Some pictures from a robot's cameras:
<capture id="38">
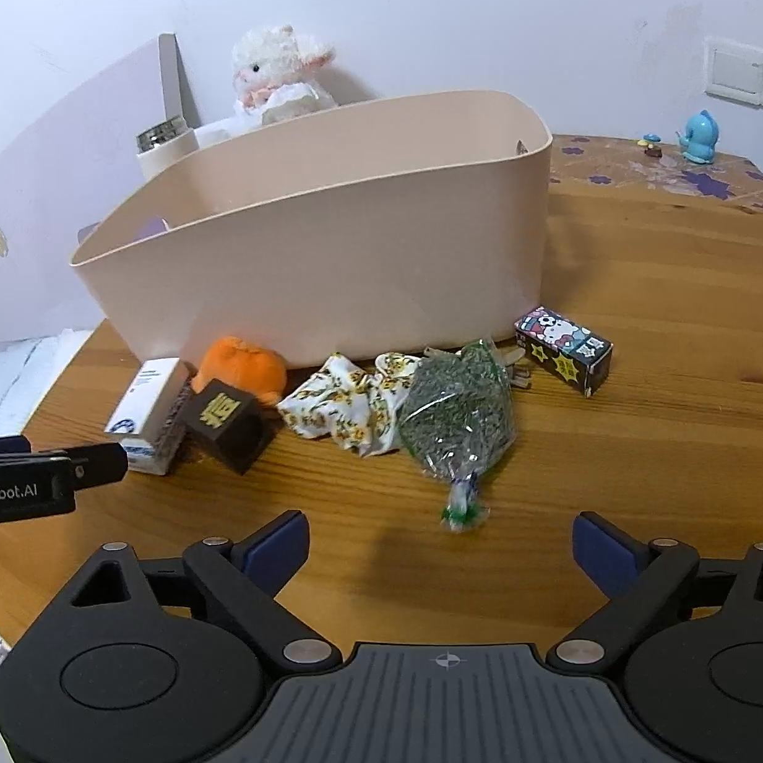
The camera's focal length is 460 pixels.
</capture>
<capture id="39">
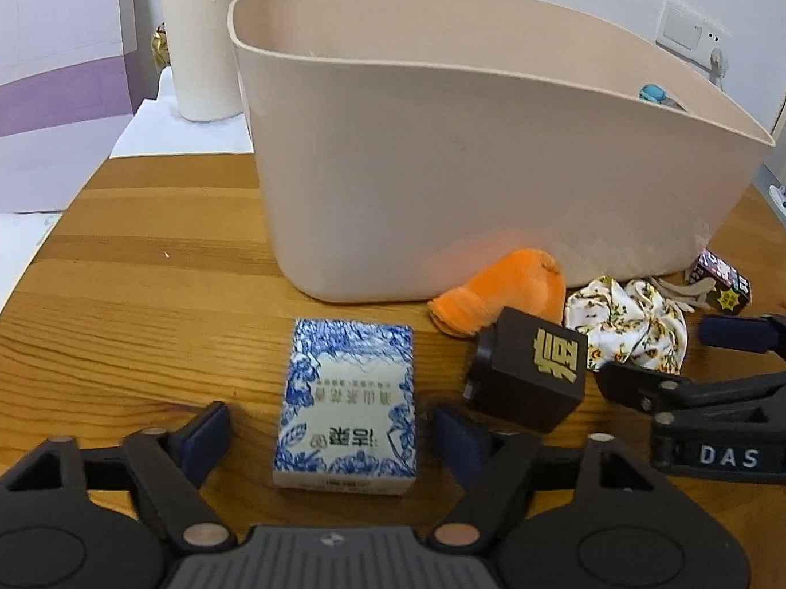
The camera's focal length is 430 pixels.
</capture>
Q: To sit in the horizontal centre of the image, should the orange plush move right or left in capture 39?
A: Left.
